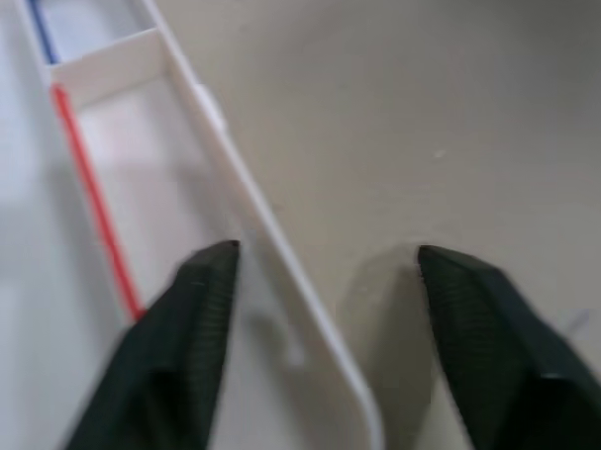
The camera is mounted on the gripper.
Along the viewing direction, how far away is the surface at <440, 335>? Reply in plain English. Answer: The image puts the surface at <440, 335> at a depth of 8.6 centimeters.
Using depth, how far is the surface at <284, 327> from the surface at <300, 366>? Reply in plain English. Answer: A string stretched from the surface at <284, 327> to the surface at <300, 366> would measure 1.0 centimeters.
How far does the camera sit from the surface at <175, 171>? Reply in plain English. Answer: In camera coordinates, the surface at <175, 171> has a depth of 12.7 centimeters.
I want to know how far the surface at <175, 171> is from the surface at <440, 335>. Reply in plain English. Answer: A straight line from the surface at <175, 171> to the surface at <440, 335> would be 9.3 centimeters long.
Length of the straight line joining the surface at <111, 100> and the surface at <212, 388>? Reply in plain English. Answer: The actual distance between the surface at <111, 100> and the surface at <212, 388> is close to 11.5 centimeters.
